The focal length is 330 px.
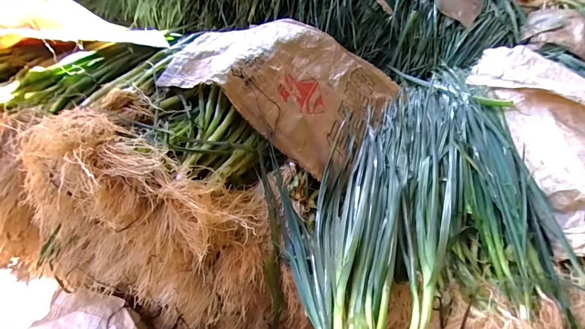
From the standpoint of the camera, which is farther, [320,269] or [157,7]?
[157,7]

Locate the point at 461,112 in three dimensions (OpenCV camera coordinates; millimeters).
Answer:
(383, -117, 741)

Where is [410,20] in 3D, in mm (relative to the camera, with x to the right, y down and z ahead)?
(443, -543, 1236)

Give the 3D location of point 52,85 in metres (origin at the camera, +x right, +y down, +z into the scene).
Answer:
(-0.535, -0.176, 0.730)

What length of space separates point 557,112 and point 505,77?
116mm

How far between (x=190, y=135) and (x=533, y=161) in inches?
24.42

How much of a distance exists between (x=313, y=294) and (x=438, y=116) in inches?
22.66

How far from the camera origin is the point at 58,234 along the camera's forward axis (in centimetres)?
54.7

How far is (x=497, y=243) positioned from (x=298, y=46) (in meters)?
0.581

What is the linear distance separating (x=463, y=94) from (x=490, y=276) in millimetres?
417

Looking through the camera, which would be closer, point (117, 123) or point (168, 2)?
point (117, 123)

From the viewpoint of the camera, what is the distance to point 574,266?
0.506m

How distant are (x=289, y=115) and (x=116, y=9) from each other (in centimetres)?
109.4

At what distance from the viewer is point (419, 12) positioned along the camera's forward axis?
1.257m

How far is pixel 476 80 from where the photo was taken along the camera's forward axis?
73.4 centimetres

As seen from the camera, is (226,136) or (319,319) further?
(226,136)

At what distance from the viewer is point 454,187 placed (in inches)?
23.59

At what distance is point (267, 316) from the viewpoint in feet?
1.897

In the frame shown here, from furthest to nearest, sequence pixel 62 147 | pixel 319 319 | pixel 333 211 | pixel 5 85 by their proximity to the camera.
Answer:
1. pixel 5 85
2. pixel 333 211
3. pixel 62 147
4. pixel 319 319

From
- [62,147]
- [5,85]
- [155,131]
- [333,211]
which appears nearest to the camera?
[62,147]

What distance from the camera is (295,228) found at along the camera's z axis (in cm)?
55.7

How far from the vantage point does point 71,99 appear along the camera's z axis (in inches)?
28.29

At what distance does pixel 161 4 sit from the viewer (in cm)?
119.9
